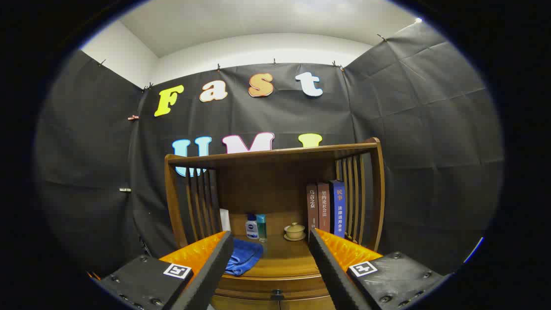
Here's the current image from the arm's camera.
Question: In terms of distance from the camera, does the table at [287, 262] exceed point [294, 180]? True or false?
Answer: false

